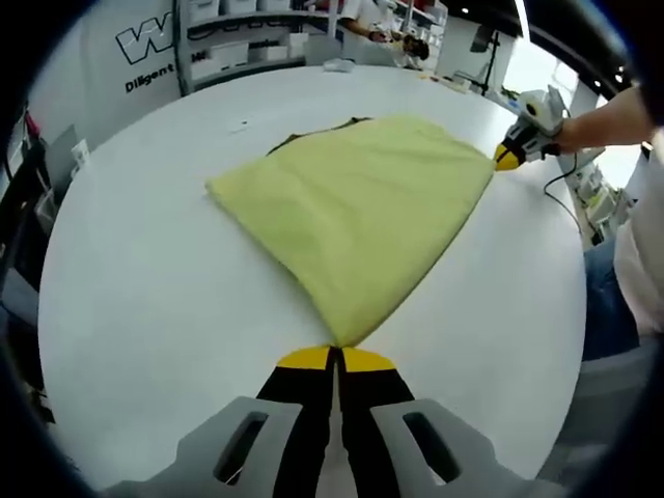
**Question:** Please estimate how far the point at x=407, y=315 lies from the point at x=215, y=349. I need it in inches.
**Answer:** About 5 inches apart.

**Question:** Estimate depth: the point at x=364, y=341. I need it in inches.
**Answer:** The depth is 5 inches.

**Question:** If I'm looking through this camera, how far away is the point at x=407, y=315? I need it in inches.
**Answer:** About 5 inches from the camera.

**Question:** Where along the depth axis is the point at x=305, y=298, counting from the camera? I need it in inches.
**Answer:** 6 inches, roughly.

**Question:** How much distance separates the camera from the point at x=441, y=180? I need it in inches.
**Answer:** I'd say 9 inches.

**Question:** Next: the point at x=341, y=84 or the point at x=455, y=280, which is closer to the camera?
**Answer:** The point at x=455, y=280 is closer.

